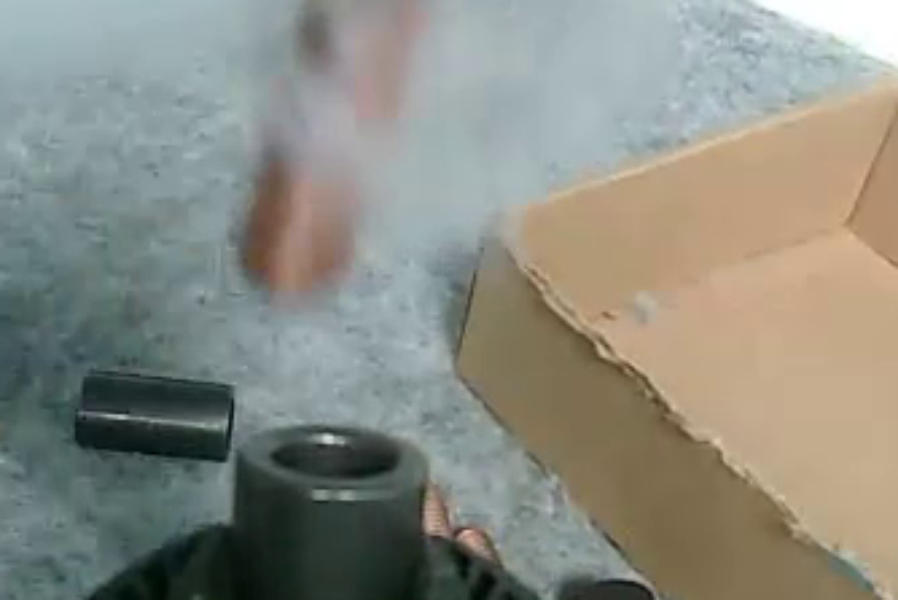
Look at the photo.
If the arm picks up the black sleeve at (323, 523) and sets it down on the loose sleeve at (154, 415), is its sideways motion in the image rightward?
no
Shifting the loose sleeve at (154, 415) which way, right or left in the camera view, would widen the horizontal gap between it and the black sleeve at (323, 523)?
left
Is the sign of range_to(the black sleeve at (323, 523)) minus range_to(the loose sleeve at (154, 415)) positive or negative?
negative
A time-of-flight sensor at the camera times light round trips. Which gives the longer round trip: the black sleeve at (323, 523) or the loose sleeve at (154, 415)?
the loose sleeve
